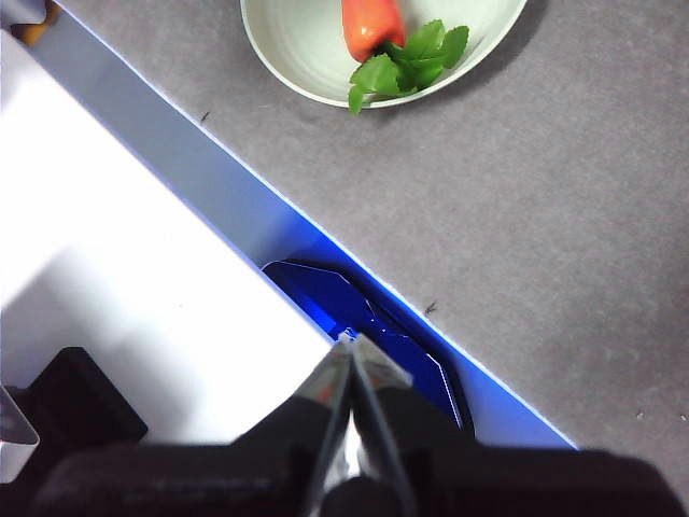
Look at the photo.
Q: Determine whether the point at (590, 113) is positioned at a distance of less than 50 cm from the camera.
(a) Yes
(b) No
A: a
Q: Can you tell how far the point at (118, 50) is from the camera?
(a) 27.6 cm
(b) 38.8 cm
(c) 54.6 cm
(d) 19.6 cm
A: b
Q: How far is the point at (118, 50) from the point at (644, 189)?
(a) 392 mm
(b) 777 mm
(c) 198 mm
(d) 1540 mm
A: a
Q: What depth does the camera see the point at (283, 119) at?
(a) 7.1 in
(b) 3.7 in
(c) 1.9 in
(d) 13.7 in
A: d
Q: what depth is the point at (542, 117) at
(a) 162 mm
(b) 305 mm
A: b
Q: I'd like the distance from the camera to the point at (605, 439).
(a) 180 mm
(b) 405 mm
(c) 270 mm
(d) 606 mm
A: c
